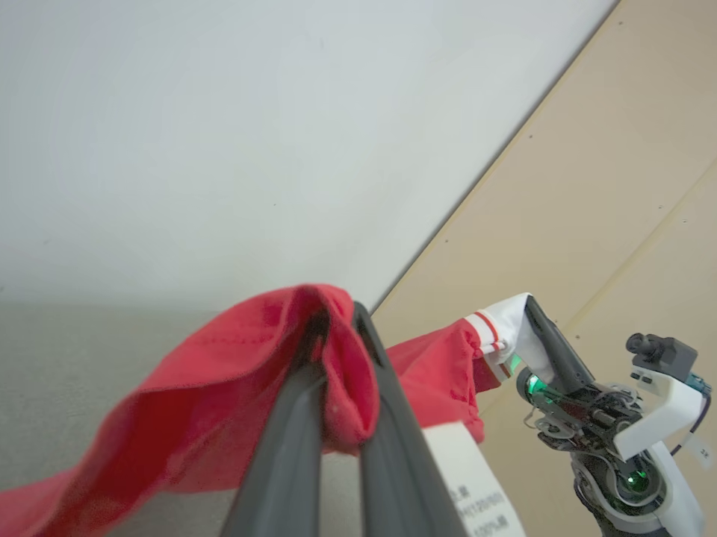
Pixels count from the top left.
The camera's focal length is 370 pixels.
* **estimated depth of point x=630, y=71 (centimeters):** 131
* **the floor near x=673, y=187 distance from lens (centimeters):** 121
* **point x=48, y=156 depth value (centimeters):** 45
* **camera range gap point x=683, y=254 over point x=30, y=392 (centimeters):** 85
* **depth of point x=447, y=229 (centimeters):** 147
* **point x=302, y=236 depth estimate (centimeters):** 94
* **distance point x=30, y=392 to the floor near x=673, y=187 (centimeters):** 164
